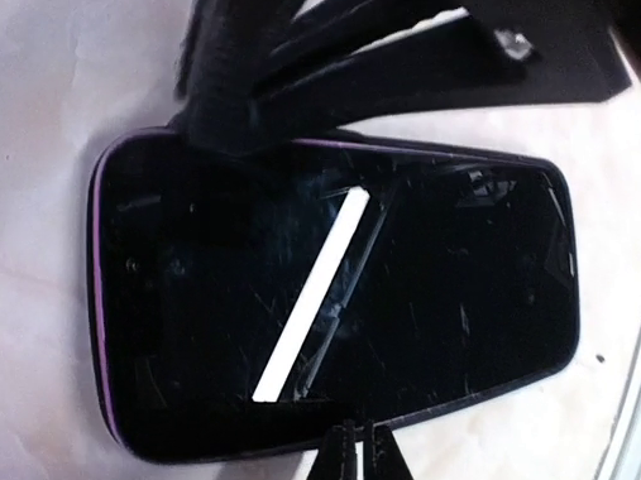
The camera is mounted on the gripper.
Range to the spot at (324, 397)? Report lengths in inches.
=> roughly 3.9 in
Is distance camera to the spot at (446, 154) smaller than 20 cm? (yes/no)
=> yes
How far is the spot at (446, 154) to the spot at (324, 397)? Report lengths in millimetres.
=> roughly 73 mm
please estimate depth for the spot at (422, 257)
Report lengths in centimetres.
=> roughly 11.4 cm
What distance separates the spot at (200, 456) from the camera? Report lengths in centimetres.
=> roughly 8.8 cm
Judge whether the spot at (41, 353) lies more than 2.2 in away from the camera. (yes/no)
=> yes
